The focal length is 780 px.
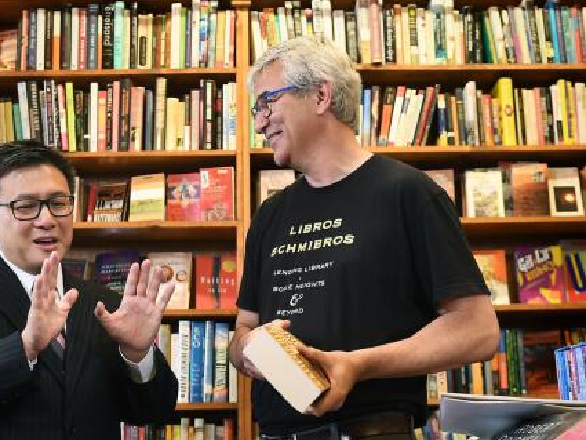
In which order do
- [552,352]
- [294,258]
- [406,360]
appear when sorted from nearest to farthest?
1. [406,360]
2. [294,258]
3. [552,352]

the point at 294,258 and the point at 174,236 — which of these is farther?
the point at 174,236

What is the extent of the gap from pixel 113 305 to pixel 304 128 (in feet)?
2.00

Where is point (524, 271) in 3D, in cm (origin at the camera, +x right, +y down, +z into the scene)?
(92, 20, 310)

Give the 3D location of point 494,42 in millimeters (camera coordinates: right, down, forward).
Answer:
(803, -707, 3183)

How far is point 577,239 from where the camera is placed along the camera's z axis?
316 centimetres

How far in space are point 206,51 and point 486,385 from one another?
168 cm

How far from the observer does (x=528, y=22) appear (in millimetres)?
3215

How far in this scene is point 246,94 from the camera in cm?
301

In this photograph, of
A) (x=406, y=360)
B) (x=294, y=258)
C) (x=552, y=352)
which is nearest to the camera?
(x=406, y=360)

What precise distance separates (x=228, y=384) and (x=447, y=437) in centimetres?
82

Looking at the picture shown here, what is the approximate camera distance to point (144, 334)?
1.58 meters

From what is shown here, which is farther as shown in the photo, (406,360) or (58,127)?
(58,127)

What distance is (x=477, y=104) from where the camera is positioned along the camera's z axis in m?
3.13

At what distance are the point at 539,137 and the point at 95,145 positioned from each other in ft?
5.68

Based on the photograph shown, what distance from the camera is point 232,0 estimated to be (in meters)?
3.17

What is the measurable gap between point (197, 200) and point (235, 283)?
14.0 inches

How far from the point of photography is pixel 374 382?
1474 millimetres

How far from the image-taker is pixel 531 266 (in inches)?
122

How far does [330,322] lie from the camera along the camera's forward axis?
1.53m

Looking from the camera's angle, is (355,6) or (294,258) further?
(355,6)

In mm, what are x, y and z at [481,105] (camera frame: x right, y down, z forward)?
(748, -451, 3141)

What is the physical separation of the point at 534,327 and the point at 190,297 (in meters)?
1.37
